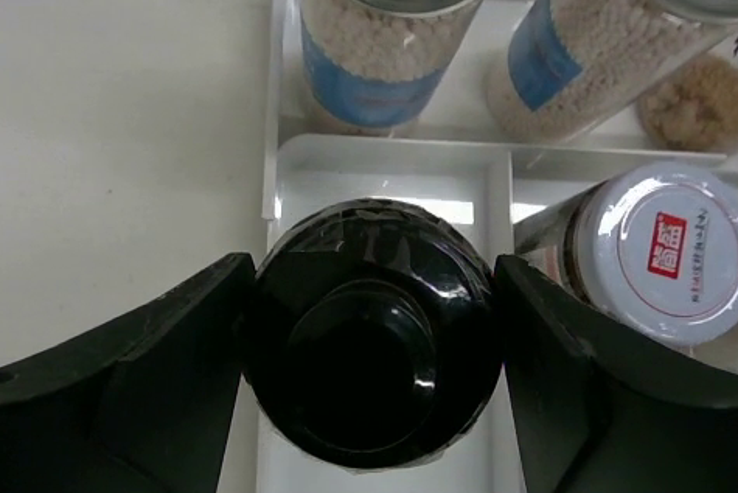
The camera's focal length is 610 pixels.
### Could a parallel gripper set to 10 centimeters close around the black-topped bottle near <370, 332>? Answer yes or no.
Yes

### Estimate depth: the black-topped bottle near <370, 332>. (Unit: centimeters)
10.5

